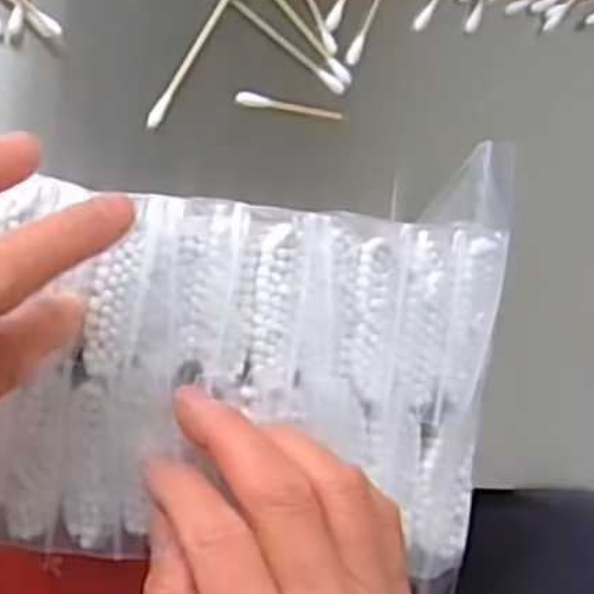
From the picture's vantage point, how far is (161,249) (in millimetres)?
319

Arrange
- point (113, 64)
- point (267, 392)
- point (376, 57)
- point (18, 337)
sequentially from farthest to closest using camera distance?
point (376, 57) > point (113, 64) > point (267, 392) > point (18, 337)

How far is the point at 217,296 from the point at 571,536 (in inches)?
7.05

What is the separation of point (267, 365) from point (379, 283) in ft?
0.155

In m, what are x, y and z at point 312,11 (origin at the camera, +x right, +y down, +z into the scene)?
(0.006, -0.115, 0.397)

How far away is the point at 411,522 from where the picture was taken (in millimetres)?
348

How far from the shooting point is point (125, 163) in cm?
60.6

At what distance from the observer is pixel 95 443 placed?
12.56 inches

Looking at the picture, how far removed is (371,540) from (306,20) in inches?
8.34

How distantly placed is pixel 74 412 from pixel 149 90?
319 millimetres

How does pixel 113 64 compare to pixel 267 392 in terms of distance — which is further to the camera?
pixel 113 64

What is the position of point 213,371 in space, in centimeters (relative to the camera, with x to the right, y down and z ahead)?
(-2.8, 2.5, 32.5)

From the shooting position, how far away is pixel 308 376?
33.2 centimetres

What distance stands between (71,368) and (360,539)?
4.14 inches

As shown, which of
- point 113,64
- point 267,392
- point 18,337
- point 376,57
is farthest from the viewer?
point 376,57

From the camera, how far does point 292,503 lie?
0.281 m

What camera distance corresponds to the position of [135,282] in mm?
317

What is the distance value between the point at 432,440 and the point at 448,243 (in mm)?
68

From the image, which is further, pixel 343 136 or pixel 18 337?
pixel 343 136

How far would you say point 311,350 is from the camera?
0.331 meters

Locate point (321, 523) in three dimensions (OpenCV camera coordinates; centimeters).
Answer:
(0.7, 6.5, 28.4)

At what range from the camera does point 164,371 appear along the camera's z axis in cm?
32.0
